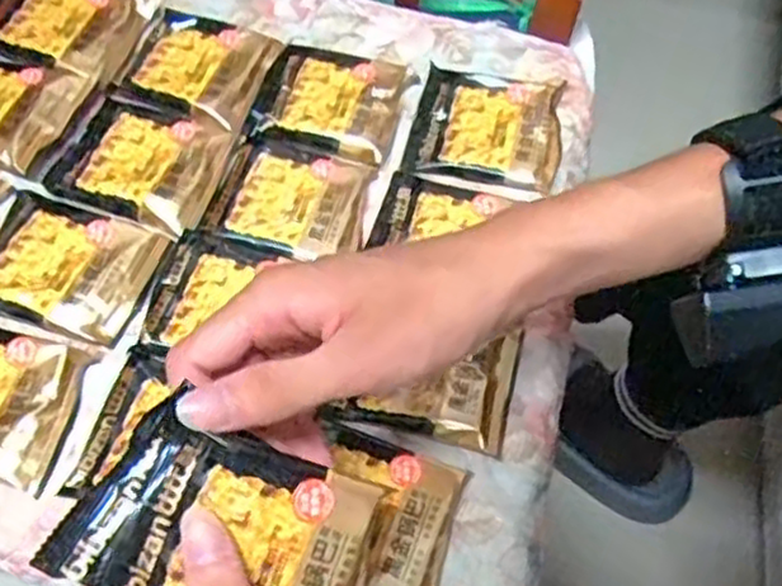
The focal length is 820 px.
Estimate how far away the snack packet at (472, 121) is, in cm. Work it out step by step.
Edge pixels: (413, 121), (561, 145)
Physical size ≈ 9.3 cm
Size in pixels = √((561 - 413)² + (145 - 121)²) = 150 px
Distance = focal length · physical size / size in pixels = 820 · 9.3 / 150 = 50.8 cm
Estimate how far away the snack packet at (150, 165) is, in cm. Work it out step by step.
Edge pixels: (52, 153), (207, 203)
Physical size ≈ 9.5 cm
Size in pixels = √((207 - 52)² + (203 - 153)²) = 163 px
Distance = focal length · physical size / size in pixels = 820 · 9.5 / 163 = 47.8 cm
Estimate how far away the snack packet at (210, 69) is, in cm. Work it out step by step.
Edge pixels: (133, 51), (260, 86)
Physical size ≈ 8.3 cm
Size in pixels = √((260 - 133)² + (86 - 51)²) = 132 px
Distance = focal length · physical size / size in pixels = 820 · 8.3 / 132 = 51.6 cm
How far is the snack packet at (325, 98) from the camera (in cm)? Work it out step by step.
Edge pixels: (260, 86), (398, 119)
Physical size ≈ 8.8 cm
Size in pixels = √((398 - 260)² + (119 - 86)²) = 142 px
Distance = focal length · physical size / size in pixels = 820 · 8.8 / 142 = 50.8 cm
